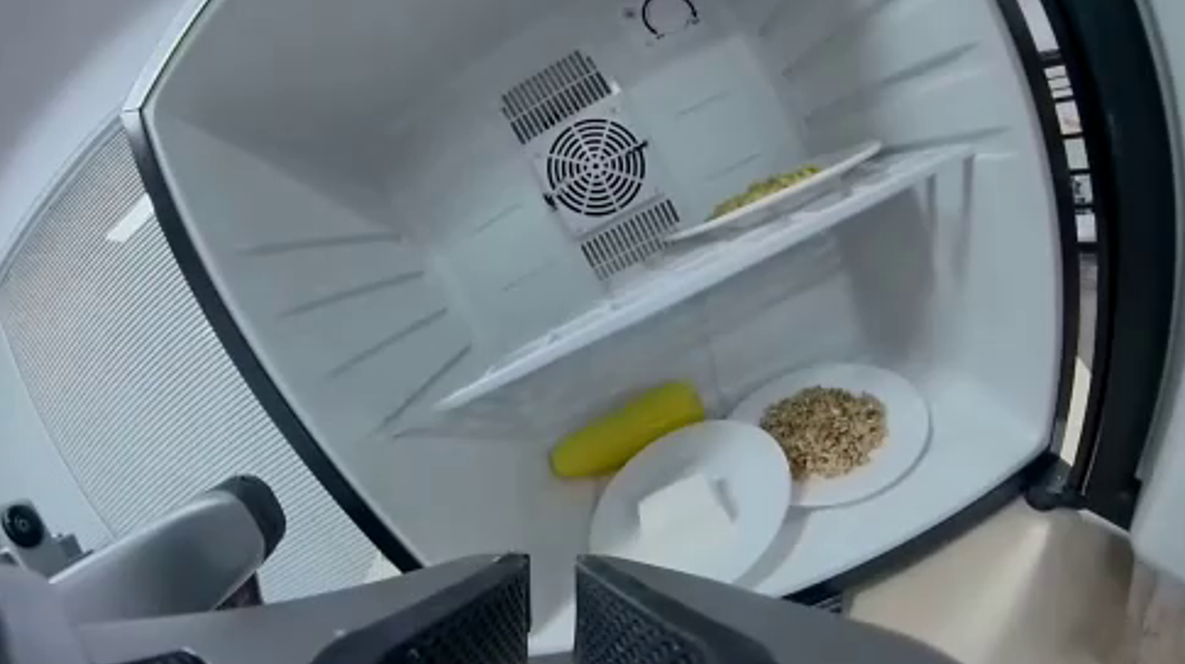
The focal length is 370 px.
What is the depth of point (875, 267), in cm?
23.3
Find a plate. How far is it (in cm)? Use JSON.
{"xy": [753, 477], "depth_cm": 22.3}
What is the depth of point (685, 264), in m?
0.18
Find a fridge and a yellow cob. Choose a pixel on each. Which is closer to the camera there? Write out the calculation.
Fridge: at (375, 201), depth: about 28.9 cm
Yellow cob: at (624, 423), depth: about 34.4 cm
Comparison: 28.9 < 34.4
Closer to the camera: fridge
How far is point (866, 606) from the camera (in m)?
0.17
